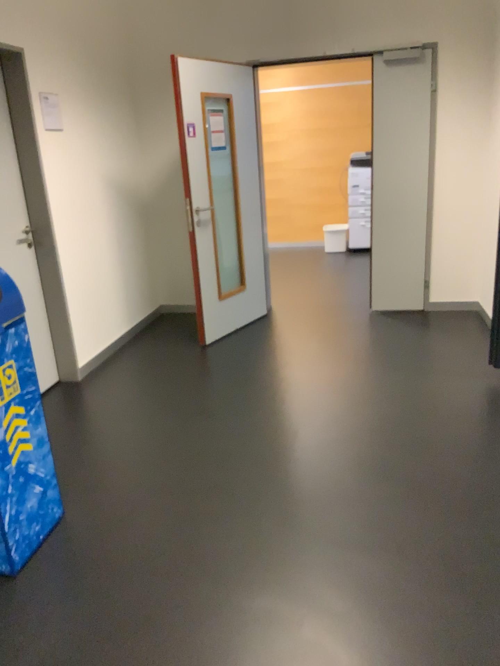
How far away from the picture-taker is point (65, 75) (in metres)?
3.55

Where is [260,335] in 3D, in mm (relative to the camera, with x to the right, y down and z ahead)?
(90, 77, 4355)

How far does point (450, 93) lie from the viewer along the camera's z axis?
420 centimetres

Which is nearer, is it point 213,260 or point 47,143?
point 47,143

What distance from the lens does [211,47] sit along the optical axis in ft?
14.6

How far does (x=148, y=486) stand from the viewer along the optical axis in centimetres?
247

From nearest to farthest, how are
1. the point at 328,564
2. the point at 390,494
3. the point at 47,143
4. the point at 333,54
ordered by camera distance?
the point at 328,564, the point at 390,494, the point at 47,143, the point at 333,54

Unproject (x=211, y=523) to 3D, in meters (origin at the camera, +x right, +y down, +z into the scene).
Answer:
(-0.15, 0.77, 2.19)

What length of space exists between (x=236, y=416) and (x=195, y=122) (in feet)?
6.83

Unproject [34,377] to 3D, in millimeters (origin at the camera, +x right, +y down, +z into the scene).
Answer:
(-829, 199, 2156)

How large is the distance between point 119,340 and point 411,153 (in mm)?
2711

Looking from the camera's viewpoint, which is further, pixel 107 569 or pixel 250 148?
pixel 250 148

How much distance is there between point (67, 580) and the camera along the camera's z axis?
6.39 feet

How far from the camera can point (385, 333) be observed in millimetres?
4203

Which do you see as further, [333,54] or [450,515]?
[333,54]

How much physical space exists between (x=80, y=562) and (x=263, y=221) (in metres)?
3.40

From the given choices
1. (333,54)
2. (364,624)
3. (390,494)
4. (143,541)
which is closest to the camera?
(364,624)

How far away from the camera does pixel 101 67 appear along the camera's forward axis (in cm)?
409

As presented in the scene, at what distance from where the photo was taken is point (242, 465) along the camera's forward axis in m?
2.58

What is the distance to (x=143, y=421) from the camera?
10.1ft

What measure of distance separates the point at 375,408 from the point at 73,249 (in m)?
2.15

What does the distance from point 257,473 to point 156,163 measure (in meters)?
3.27

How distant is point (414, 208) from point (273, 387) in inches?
82.5
